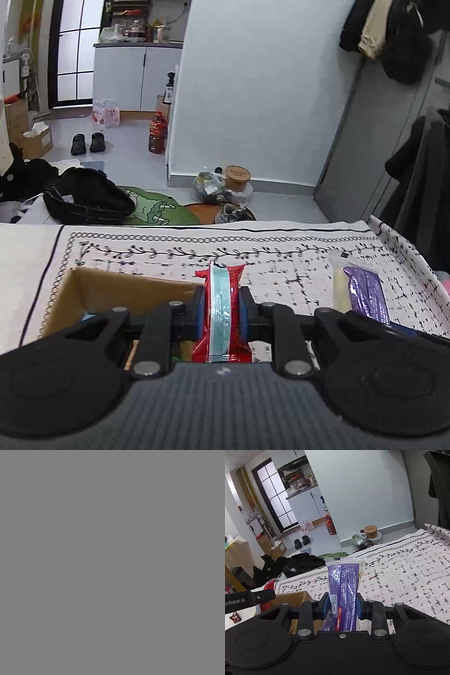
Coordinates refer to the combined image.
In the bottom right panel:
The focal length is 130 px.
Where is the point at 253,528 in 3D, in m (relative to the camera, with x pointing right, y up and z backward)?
(-1.761, 0.710, -2.235)

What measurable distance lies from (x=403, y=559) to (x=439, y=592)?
0.489 ft

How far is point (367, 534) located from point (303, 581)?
955mm

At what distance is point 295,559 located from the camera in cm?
114.9

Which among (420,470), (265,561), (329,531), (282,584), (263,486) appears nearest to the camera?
(282,584)

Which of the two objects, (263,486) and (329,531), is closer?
(329,531)

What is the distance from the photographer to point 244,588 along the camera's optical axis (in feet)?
2.95

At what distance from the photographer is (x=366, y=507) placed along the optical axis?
1.22 metres

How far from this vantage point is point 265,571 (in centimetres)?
130.9

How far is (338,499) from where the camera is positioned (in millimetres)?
1181

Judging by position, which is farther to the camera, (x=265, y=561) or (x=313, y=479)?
(x=313, y=479)

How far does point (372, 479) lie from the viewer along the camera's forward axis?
104.0 cm

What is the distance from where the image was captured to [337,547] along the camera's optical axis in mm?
1500

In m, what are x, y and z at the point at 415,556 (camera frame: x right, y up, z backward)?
(0.235, 0.019, -0.338)

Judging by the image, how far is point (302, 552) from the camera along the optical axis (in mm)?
1731

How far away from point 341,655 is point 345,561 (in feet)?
0.40

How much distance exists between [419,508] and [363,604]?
139.4 cm
